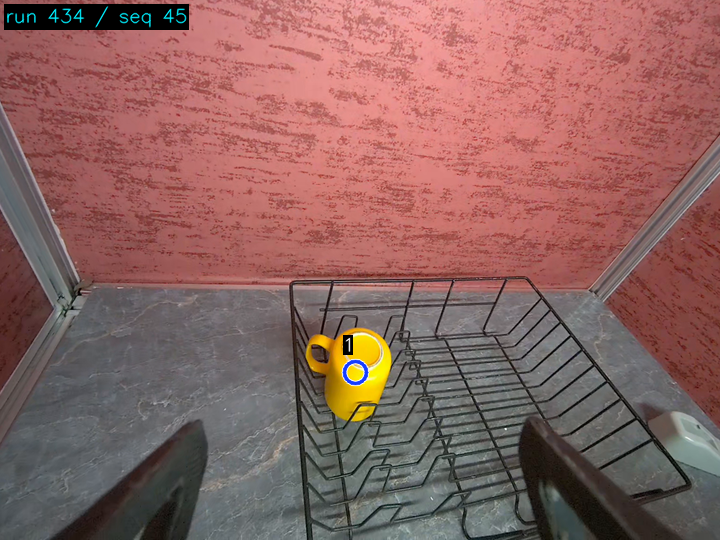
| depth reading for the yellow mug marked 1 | 0.38m |
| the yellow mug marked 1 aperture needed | 0.09m |
